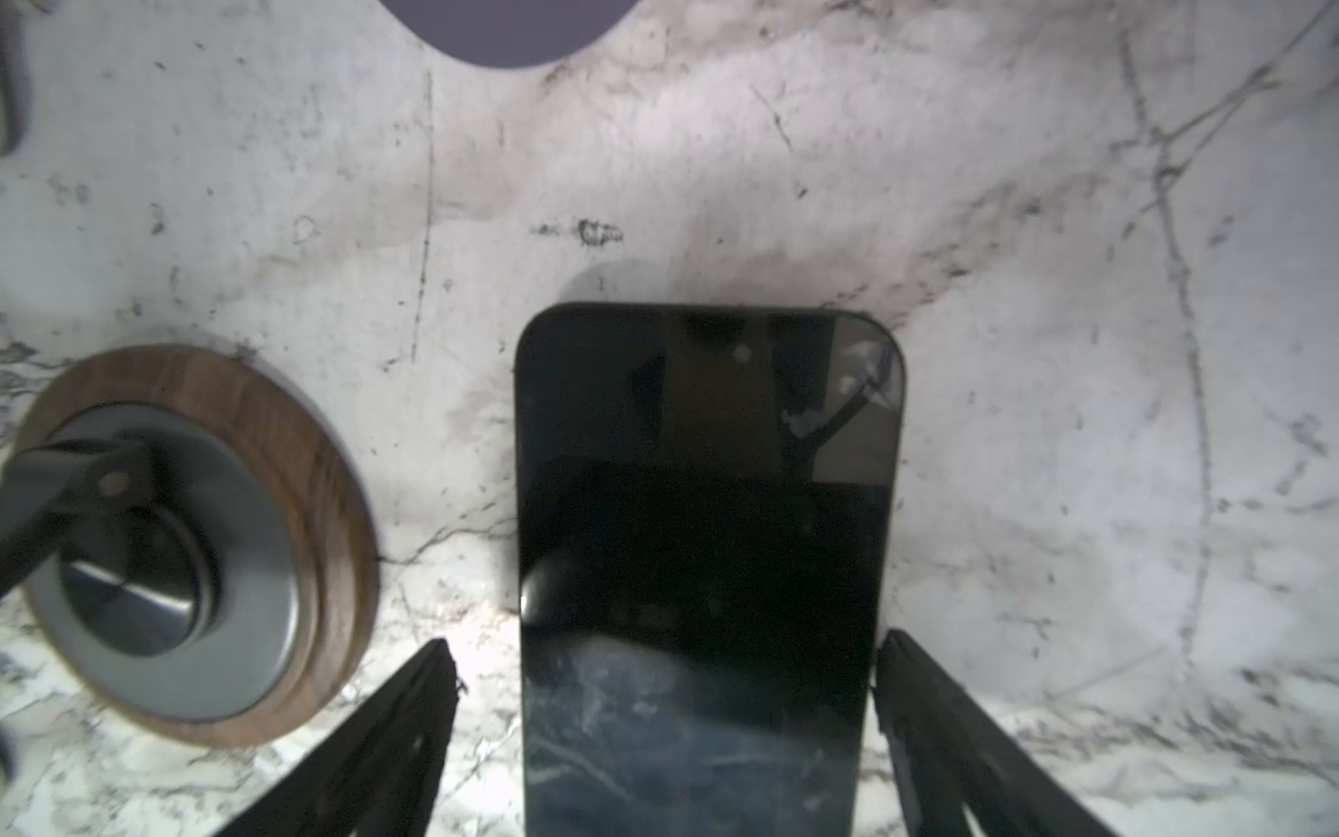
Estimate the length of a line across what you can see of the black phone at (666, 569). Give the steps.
Real span ≈ 7.1 cm
Endpoints: (517, 569), (882, 569)
Span in the image = 882 − 517 = 365 px
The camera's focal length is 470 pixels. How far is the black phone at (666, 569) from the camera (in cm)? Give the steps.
Distance = focal length × real span ÷ span in the image = 470 × 7.1 ÷ 365 = 9.1 cm
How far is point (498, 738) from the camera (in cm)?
11.3
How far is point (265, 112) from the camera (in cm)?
9.7
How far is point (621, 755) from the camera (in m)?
0.10
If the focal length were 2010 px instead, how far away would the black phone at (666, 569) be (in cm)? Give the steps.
Distance = focal length × real span ÷ span in the image = 2010 × 7.1 ÷ 365 = 39.1 cm
